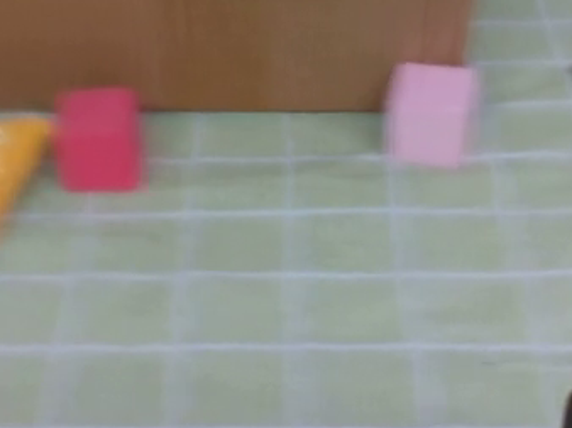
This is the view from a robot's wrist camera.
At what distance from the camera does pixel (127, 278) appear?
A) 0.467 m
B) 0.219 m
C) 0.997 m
A) 0.467 m

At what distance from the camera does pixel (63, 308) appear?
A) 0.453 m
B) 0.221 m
A) 0.453 m

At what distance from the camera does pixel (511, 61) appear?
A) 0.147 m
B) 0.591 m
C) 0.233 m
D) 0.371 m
B) 0.591 m

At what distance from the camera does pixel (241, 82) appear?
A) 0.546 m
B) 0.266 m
A) 0.546 m

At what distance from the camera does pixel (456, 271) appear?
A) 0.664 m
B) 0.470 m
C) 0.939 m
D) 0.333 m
B) 0.470 m

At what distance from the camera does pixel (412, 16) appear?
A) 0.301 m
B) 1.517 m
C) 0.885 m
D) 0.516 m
D) 0.516 m

